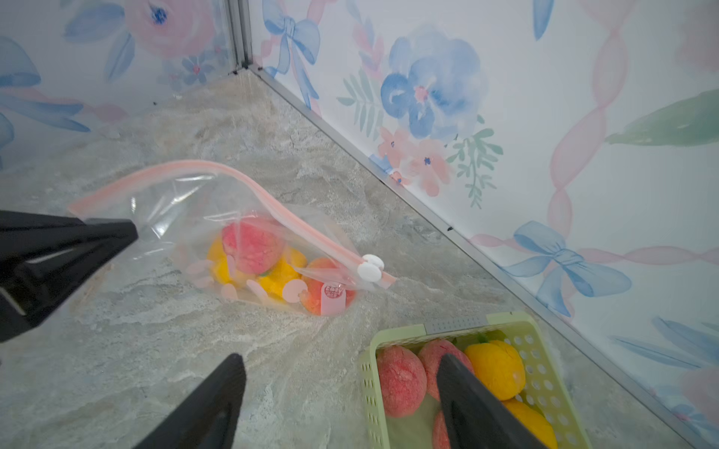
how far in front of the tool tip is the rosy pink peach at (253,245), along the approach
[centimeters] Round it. 14 centimeters in the pointing direction.
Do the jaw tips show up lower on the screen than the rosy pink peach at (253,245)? Yes.
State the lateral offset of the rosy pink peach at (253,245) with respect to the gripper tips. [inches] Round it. Roughly 3 inches left for the rosy pink peach at (253,245).
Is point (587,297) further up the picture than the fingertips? Yes.
